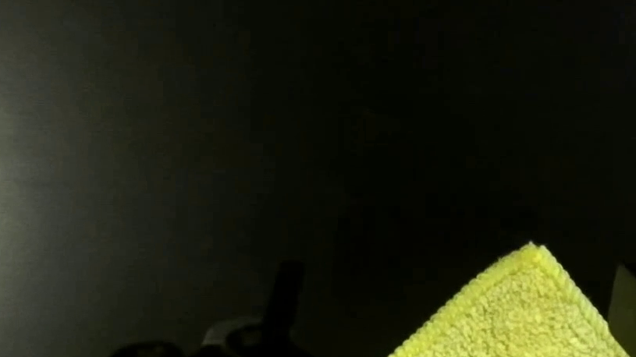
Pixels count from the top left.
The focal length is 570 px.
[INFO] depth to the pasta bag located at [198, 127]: Not in this picture
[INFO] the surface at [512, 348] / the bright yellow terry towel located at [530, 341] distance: 0.6 cm
